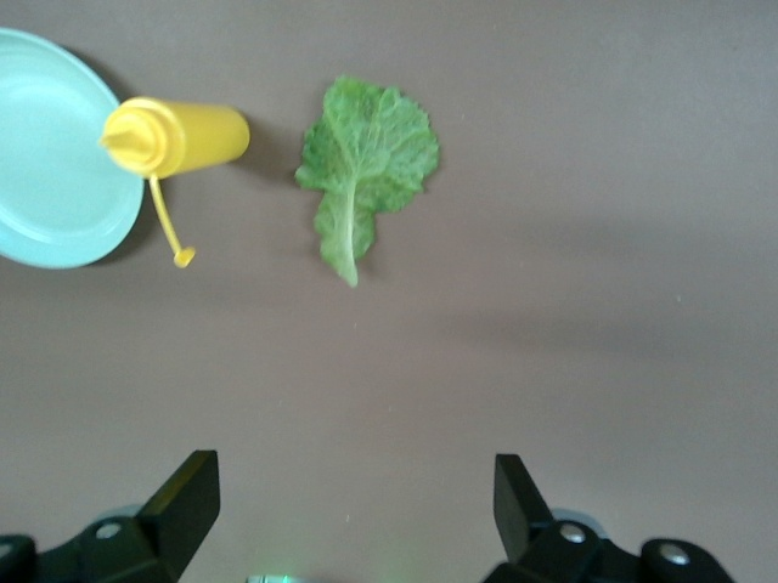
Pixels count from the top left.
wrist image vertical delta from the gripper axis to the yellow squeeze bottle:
Up 13.8 cm
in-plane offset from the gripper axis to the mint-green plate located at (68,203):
Left 29.2 cm, then up 11.2 cm
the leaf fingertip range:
30.2 cm
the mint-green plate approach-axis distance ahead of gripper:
29.4 cm
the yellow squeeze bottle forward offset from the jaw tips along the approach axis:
13.3 cm
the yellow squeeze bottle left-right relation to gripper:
Left
